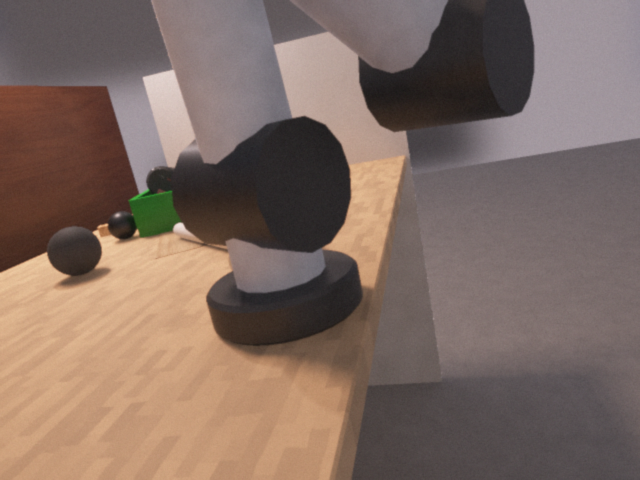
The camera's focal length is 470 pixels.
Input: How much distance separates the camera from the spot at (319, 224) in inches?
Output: 14.9
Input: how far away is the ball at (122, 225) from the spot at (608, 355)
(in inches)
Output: 56.8
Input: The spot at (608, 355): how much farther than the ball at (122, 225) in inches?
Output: 22.3
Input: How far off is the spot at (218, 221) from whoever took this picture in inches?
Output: 14.8
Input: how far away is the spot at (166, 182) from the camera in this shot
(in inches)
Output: 37.7
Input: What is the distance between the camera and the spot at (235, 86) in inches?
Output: 13.5
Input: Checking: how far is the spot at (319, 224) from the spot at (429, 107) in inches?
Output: 5.4
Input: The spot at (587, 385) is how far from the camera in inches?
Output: 53.4
